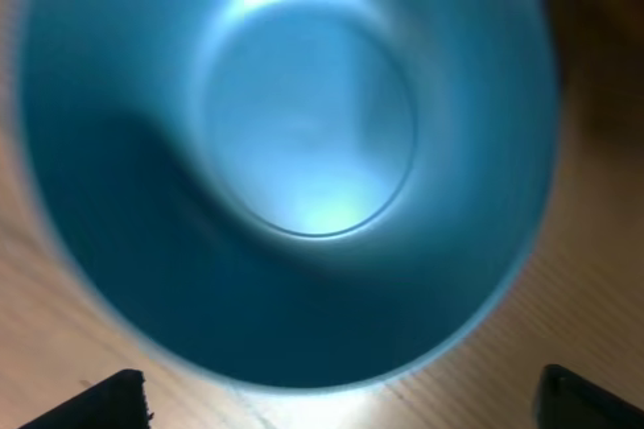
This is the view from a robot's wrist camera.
### Find the distance between the blue bowl seen at (301, 172) and the camera. Tell me briefly.
Roughly 19.0 cm from the viewpoint.

### Q: in the gripper's frame, how should the end effector translate to align with the blue bowl seen at (301, 172)? Reply in plain English.
1.3 cm to the left and 1.5 cm up to line up with the blue bowl seen at (301, 172).

